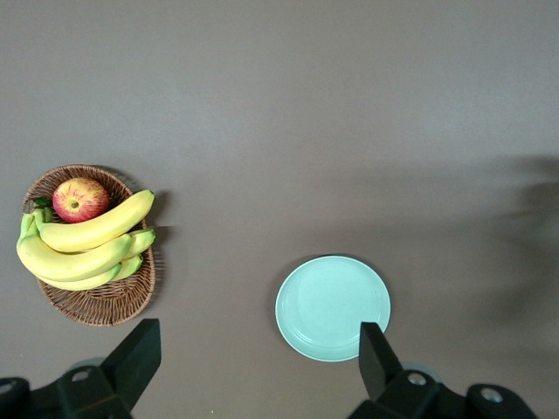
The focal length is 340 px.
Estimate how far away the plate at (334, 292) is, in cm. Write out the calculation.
Actual size ≈ 20.1 cm
Edges: (290, 345), (372, 269)
Size in the image = √((372 - 290)² + (345 - 269)²) = 112 px
Depth = focal length × actual size / size in the image = 340 × 20.1 / 112 = 61.0 cm
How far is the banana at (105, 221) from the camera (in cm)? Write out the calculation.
Actual size ≈ 16.1 cm
Edges: (41, 236), (148, 212)
Size in the image = √((148 - 41)² + (236 - 212)²) = 110 px
Depth = focal length × actual size / size in the image = 340 × 16.1 / 110 = 49.8 cm
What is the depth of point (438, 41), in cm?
52.7
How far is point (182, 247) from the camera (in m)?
0.592
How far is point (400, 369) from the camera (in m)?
0.115
